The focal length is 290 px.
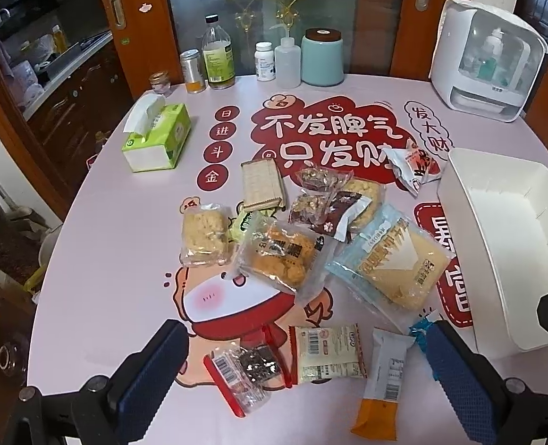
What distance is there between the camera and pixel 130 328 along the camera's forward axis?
0.341 meters

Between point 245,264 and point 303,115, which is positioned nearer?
point 245,264

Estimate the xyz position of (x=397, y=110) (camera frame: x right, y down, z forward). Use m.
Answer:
(0.276, -0.263, 0.591)

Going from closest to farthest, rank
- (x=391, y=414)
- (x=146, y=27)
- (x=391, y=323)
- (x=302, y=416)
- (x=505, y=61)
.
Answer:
1. (x=391, y=414)
2. (x=302, y=416)
3. (x=391, y=323)
4. (x=505, y=61)
5. (x=146, y=27)

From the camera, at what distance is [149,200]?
472 millimetres

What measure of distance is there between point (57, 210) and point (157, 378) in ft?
4.989

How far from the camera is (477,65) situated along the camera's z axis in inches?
19.46

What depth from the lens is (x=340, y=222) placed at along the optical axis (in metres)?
0.359

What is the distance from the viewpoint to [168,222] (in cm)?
44.0

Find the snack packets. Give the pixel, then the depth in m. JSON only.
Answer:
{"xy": [278, 252], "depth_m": 0.344}

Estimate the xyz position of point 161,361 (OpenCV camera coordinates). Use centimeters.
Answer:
(-3.9, 4.6, 8.5)

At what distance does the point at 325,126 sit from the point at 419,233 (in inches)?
11.83

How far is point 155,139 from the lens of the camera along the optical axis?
1.540 ft

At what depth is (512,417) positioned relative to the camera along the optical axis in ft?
0.134

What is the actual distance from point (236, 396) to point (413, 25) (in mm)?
887

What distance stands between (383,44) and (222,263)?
721 mm

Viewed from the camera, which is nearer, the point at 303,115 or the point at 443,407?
the point at 443,407

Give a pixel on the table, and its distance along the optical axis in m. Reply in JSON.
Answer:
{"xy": [84, 252], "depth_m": 0.422}

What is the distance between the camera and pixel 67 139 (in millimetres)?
1199
